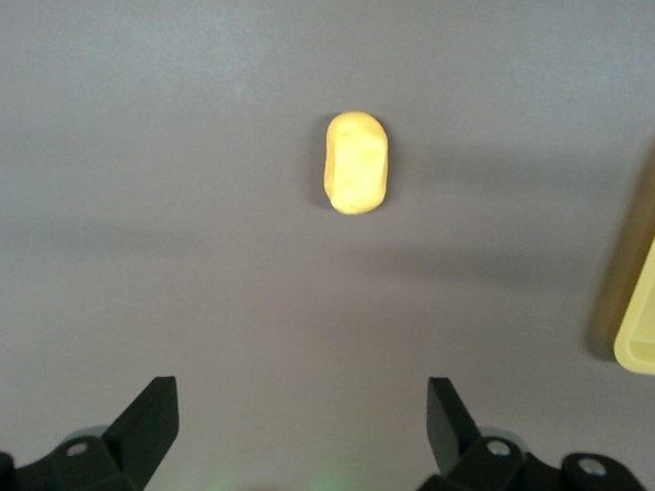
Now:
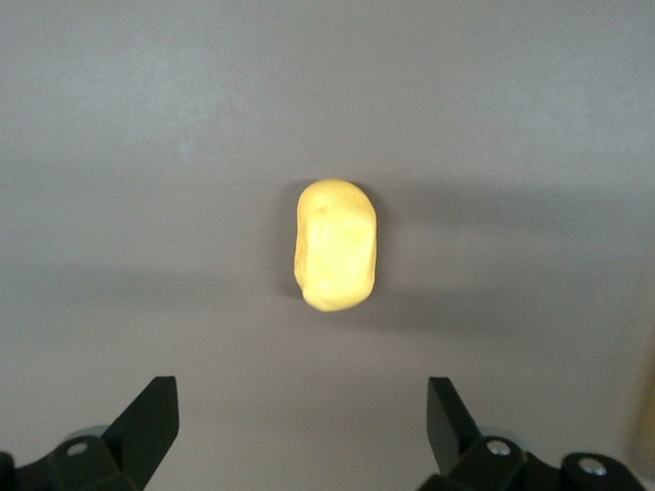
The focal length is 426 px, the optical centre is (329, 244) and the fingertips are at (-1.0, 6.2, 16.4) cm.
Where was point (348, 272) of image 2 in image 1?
[366, 183]
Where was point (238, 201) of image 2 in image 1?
[280, 130]
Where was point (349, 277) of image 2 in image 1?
[366, 187]
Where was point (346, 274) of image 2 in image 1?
[364, 184]
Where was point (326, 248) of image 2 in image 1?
[350, 163]
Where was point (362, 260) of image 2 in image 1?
[376, 173]
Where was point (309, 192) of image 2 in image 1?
[336, 121]
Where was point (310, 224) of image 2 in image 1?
[337, 145]
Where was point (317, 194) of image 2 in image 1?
[342, 122]
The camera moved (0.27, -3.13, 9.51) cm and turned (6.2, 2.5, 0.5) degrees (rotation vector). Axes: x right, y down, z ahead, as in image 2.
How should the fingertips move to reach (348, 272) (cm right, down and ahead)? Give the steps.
Match in image 1: (366, 183)
Lens distortion: small
Corrected for the turn = (366, 183) rotated by (-6.2, -2.5, -0.5) degrees = (347, 229)
Disparity in y = 229 − 272 = -43 px
Pixels from centre = 229 − 244 = -15 px
Depth = (focal length × move down − pixels from centre × move ahead) / disparity = (426 × (-3.13) − (-15) × 9.51) / (-43) = (-1333.38 − (-142.65)) / (-43) = -1190.73 / (-43) = 27.7 cm
Right of the camera = (x − centre x) × depth / focal length = (348 − 329) × 27.7 / 426 = 1.2 cm
Down from the camera = (y − centre y) × depth / focal length = (272 − 244) × 27.7 / 426 = 1.8 cm
Offset = (right, down, depth) − fingertips = (1.2, 1.8, 27.7) − (-1.0, 6.2, 16.4) = (2.2, -4.4, 11.3) cm
Would closing now pinch that exact spot? no
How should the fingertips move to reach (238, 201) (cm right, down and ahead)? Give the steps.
Match in image 1: (280, 130)
Lens distortion: small
Corrected for the turn = (280, 130) rotated by (-6.2, -2.5, -0.5) degrees = (262, 178)
Disparity in x = 262 − 238 = 24 px
Pixels from centre = 262 − 329 = -67 px
Depth = (focal length × move right − pixels from centre × move ahead) / disparity = (426 × 0.27 − (-67) × 9.51) / 24 = (115.02 − (-637.17)) / 24 = 752.19 / 24 = 31.3 cm
Right of the camera = (x − centre x) × depth / focal length = (238 − 329) × 31.3 / 426 = -6.7 cm
Down from the camera = (y − centre y) × depth / focal length = (201 − 244) × 31.3 / 426 = -3.2 cm
Offset = (right, down, depth) − fingertips = (-6.7, -3.2, 31.3) − (-1.0, 6.2, 16.4) = (-5.7, -9.4, 14.9) cm
Would closing now pinch that exact spot? no
